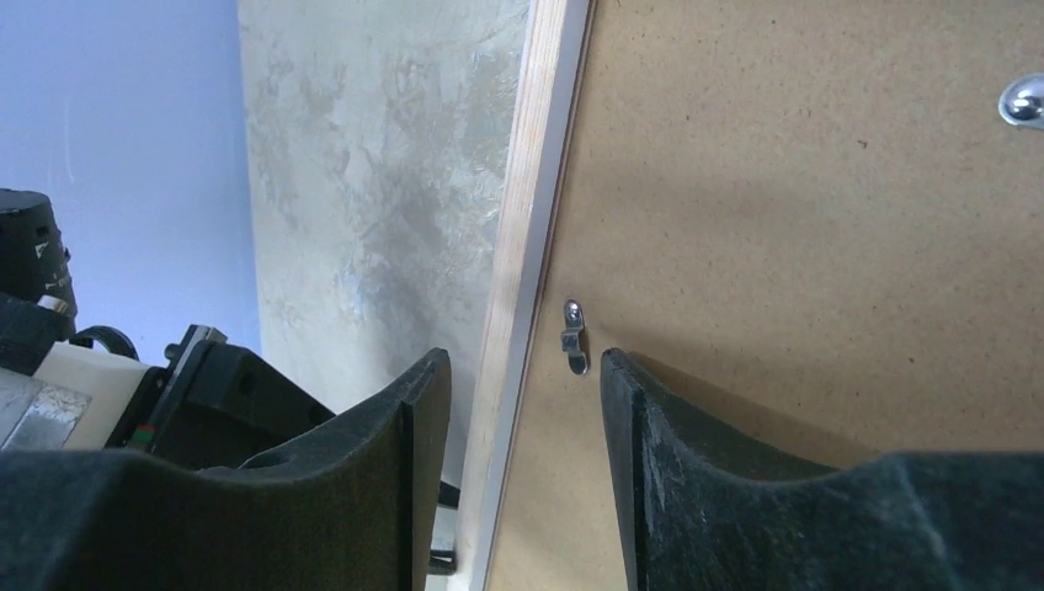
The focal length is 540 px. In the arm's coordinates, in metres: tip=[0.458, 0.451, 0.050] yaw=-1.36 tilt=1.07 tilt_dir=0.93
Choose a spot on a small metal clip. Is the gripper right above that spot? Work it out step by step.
Small metal clip: pixel (574, 314)
Going straight down, the gripper lands at: (597, 343)
Error right in the image ≈ -0.007 m
Error up in the image ≈ 0.008 m
Image right, in the arm's axes = (cos(yaw), sin(yaw)) = (cos(-1.36), sin(-1.36)) = (0.209, -0.978)
Image up, in the arm's axes = (-sin(yaw), cos(yaw)) = (0.978, 0.209)
Move = error right · image right + error up · image up = -0.007 · (0.209, -0.978) + 0.008 · (0.978, 0.209) = (0.006, 0.009) m
Target = tip + move = (0.458, 0.451) + (0.006, 0.009) = (0.464, 0.460) m
Length of the move = √(0.006² + 0.009²) = 0.011 m
Lined up (within 0.02 m)? 0.011 < 0.02, so yes
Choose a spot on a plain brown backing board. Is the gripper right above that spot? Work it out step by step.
Plain brown backing board: pixel (799, 243)
Going straight down, the gripper lands at: (597, 343)
Error right in the image ≈ 0.059 m
Error up in the image ≈ 0.033 m
Image right, in the arm's axes = (cos(yaw), sin(yaw)) = (cos(-1.36), sin(-1.36)) = (0.209, -0.978)
Image up, in the arm's axes = (-sin(yaw), cos(yaw)) = (0.978, 0.209)
Move = error right · image right + error up · image up = 0.059 · (0.209, -0.978) + 0.033 · (0.978, 0.209) = (0.045, -0.051) m
Target = tip + move = (0.458, 0.451) + (0.045, -0.051) = (0.503, 0.400) m
Length of the move = √(0.045² + (-0.051)²) = 0.068 m
Lined up (within 0.02 m)? 0.068 ≥ 0.02, so no
